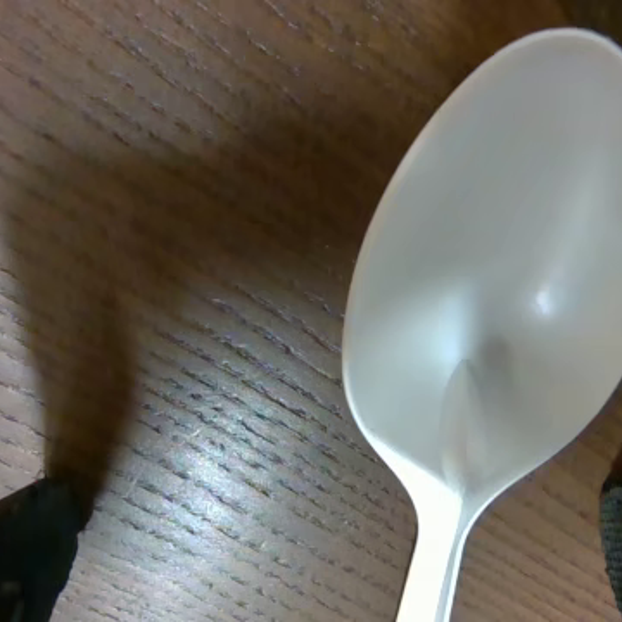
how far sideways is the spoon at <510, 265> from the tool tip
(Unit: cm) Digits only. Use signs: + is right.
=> 2.5
